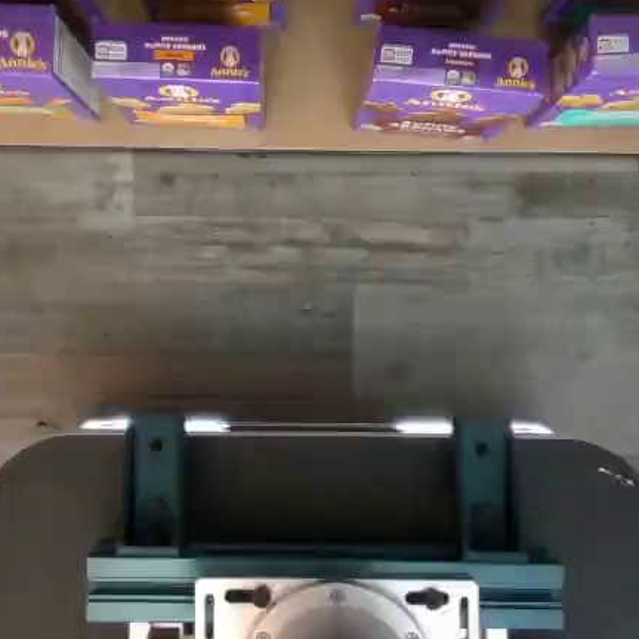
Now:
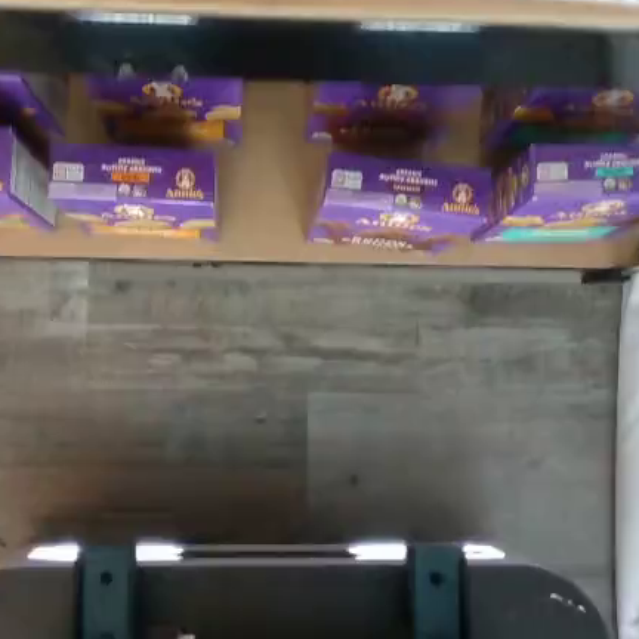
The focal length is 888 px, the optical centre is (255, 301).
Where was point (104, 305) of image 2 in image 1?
[149, 197]
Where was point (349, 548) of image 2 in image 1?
[395, 425]
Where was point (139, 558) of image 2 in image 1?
[188, 428]
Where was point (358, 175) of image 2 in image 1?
[409, 50]
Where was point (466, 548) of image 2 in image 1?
[514, 424]
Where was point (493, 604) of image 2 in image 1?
[538, 477]
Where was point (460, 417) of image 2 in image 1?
[509, 309]
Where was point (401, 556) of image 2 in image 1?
[448, 430]
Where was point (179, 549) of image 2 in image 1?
[227, 424]
